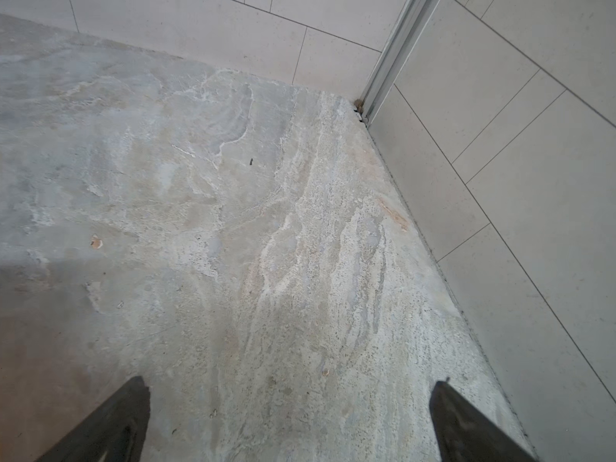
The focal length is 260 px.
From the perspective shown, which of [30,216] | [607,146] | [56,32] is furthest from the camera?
[56,32]

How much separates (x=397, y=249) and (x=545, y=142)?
172mm

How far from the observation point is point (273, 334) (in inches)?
7.85

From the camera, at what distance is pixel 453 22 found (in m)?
0.37

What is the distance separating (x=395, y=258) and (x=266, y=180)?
16.5cm

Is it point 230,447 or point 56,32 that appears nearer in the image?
point 230,447

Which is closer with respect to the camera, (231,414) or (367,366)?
(231,414)

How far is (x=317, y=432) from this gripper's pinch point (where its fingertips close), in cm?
10.9

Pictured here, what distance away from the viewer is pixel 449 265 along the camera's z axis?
13.66 inches

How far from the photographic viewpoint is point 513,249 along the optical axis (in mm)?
286

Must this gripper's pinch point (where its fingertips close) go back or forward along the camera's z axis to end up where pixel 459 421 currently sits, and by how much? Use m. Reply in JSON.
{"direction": "back", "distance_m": 0.020}

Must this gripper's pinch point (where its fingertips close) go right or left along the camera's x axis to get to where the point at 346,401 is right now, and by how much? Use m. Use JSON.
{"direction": "right", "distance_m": 0.032}

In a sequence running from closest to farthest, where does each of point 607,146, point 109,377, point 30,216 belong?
point 109,377, point 30,216, point 607,146

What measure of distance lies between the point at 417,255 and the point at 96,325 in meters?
0.31

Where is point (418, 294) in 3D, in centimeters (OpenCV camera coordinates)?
(11.5, 6.3, 27.3)

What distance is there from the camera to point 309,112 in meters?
0.41

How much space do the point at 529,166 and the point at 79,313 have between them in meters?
0.41

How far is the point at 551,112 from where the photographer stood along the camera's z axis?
0.27 meters

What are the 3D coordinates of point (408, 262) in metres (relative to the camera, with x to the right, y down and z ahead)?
(0.113, 0.034, 0.299)

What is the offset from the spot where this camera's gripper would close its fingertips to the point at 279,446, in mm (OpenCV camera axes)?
(-14, 75, 68)

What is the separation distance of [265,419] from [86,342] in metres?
0.12

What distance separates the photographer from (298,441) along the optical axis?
0.542 feet

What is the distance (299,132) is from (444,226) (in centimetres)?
23.3

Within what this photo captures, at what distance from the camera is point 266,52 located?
0.41m

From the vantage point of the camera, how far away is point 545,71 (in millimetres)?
277

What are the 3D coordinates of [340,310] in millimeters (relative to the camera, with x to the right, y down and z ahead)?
(28, 67, 231)

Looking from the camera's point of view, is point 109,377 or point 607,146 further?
point 607,146
